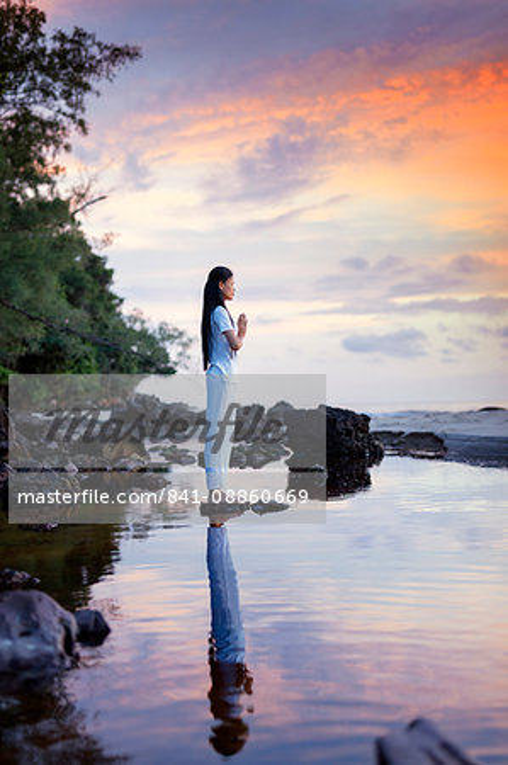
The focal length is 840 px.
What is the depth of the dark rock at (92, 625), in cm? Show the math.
Edges: (92, 608), (92, 646)
True size: about 20.4 cm
Size in the image = 646 - 608 = 38 px
Distance from the camera = focal length * true size / size in the image = 840 * 20.4 / 38 = 450.9 cm
